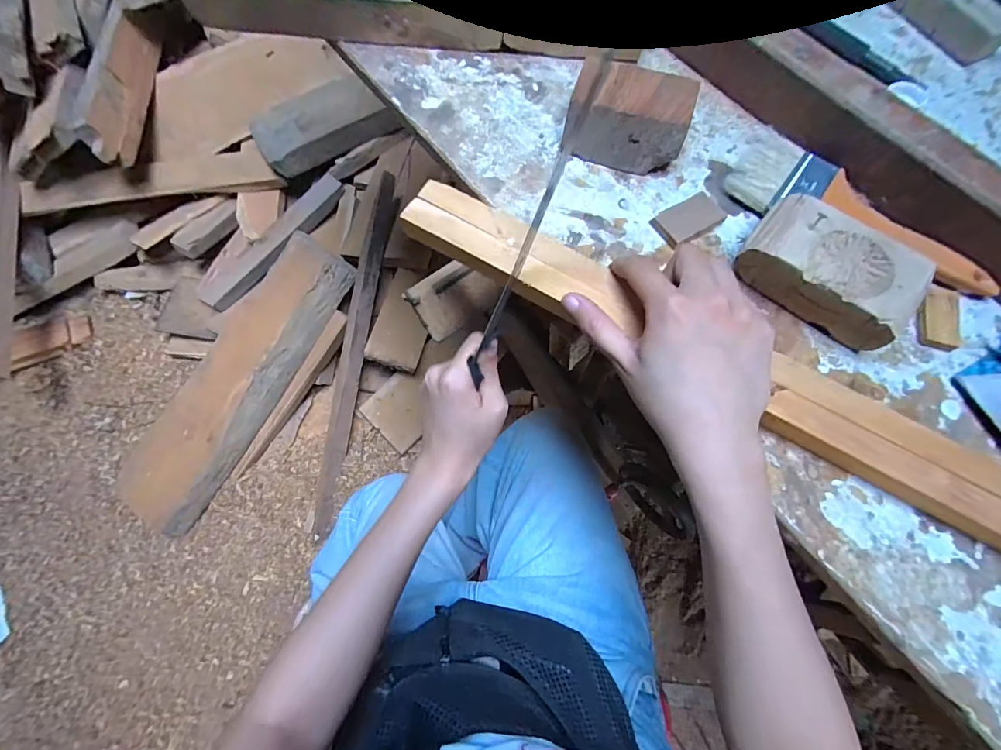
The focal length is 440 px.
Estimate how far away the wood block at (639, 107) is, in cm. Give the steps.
Edges: (569, 103), (687, 133)
Real size: about 9.4 cm
Size in the image = sqrt((687 - 569)^2 + (133 - 103)^2) = 122 px
Depth = focal length * real size / size in the image = 440 * 9.4 / 122 = 33.9 cm
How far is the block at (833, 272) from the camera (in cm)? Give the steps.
Edges: (757, 224), (914, 317)
Real size: about 12.0 cm
Size in the image = sqrt((914 - 757)^2 + (317 - 224)^2) = 182 px
Depth = focal length * real size / size in the image = 440 * 12.0 / 182 = 29.0 cm
